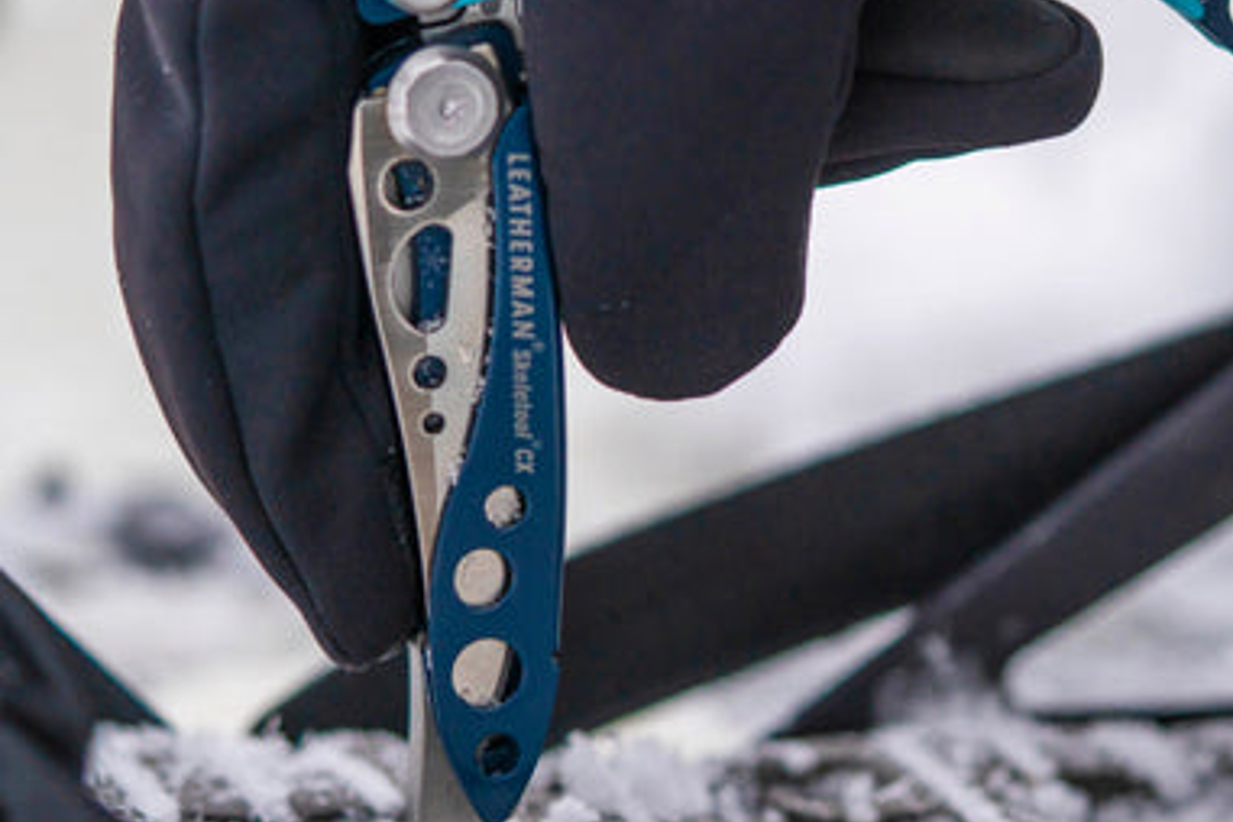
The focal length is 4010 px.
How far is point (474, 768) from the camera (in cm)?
41.7
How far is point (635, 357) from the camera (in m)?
0.410
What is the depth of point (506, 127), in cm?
40.1
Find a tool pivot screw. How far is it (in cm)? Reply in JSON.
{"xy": [444, 101], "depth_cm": 39.8}
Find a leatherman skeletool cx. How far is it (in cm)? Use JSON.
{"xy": [506, 279], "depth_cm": 40.6}
